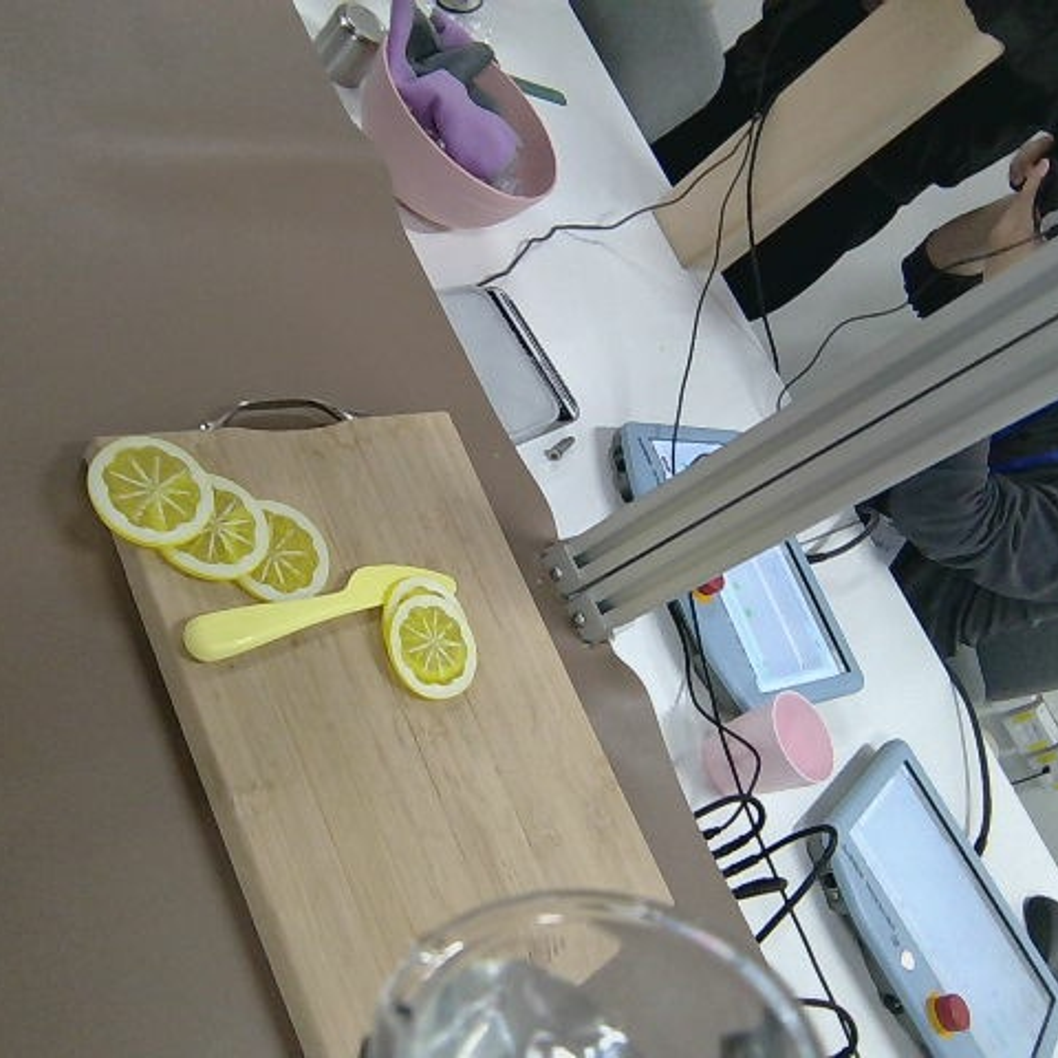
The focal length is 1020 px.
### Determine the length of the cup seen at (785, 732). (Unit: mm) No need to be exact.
Measured end to end, the cup seen at (785, 732) is approximately 101 millimetres.

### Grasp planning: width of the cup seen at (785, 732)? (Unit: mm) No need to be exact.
The breadth of the cup seen at (785, 732) is about 64 millimetres.

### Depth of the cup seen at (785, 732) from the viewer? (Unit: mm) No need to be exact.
The cup seen at (785, 732) has a depth from the camera of 803 millimetres.

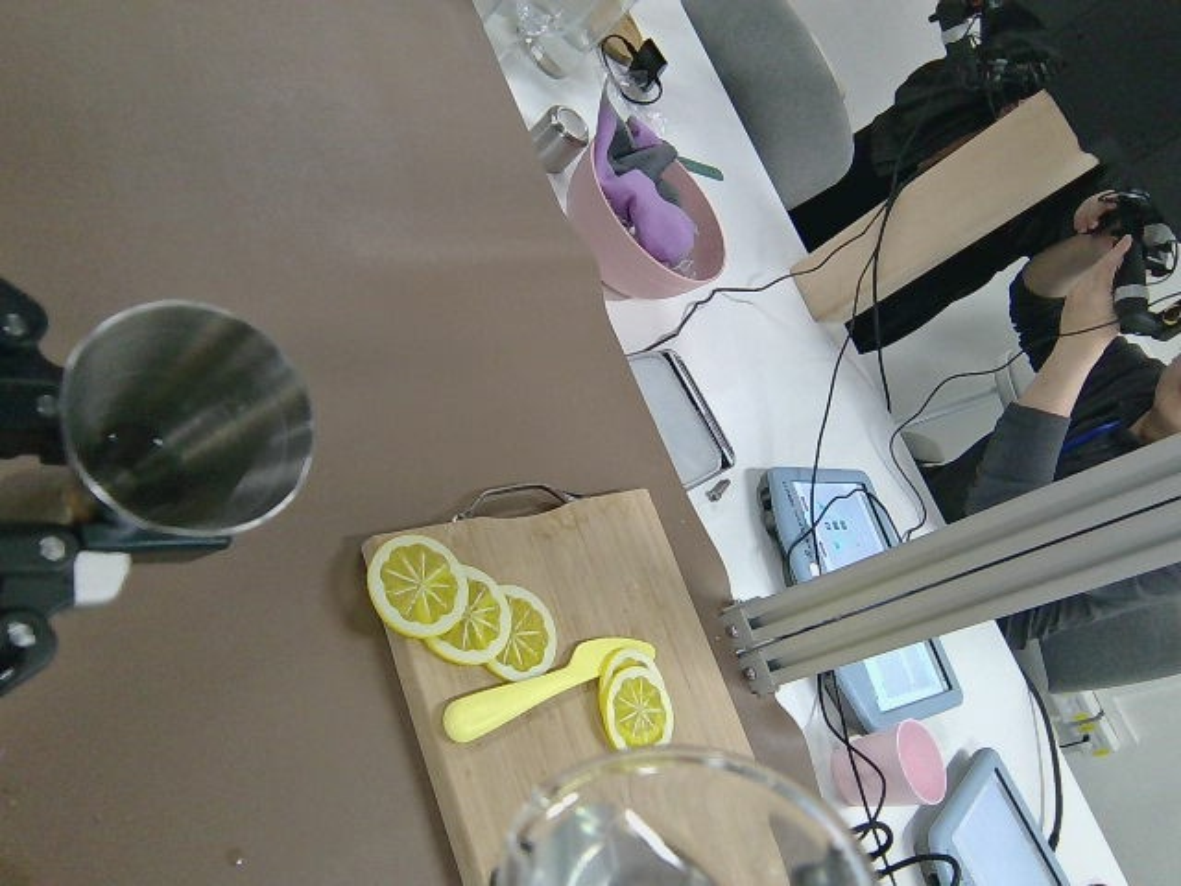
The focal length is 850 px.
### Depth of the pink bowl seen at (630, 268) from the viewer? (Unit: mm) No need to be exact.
The pink bowl seen at (630, 268) has a depth from the camera of 858 millimetres.

